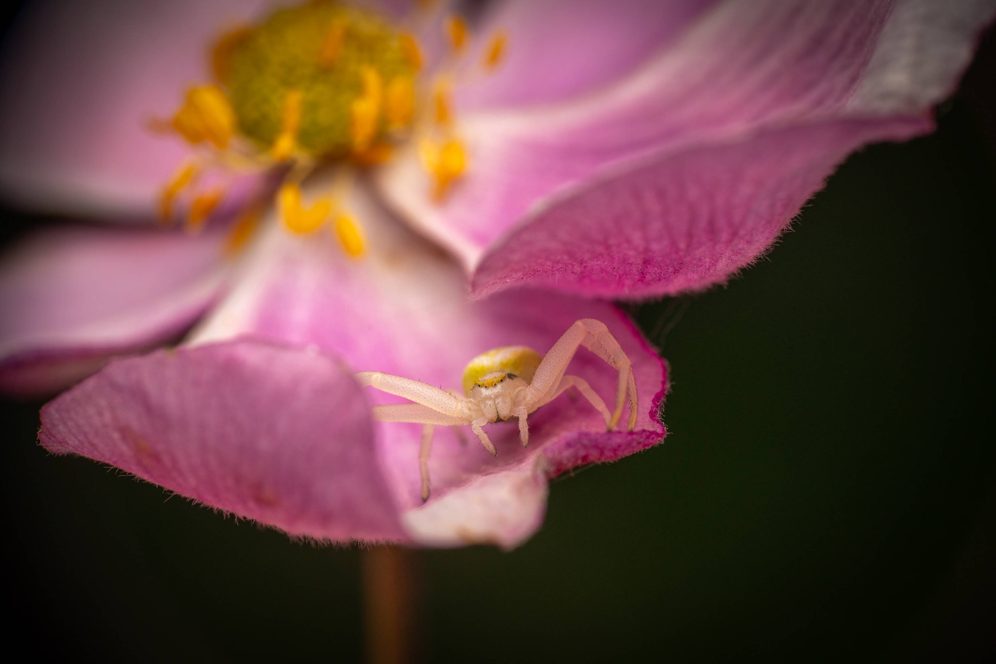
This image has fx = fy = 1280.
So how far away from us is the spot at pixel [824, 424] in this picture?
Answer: approx. 3.8 inches
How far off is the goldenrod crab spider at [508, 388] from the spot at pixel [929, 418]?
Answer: approx. 1.6 inches
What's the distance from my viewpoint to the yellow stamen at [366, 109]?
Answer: approx. 3.7 inches
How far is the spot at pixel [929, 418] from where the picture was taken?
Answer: approx. 3.7 inches
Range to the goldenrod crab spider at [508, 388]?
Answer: approx. 2.7 inches
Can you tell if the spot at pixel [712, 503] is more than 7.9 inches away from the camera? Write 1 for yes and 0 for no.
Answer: 0
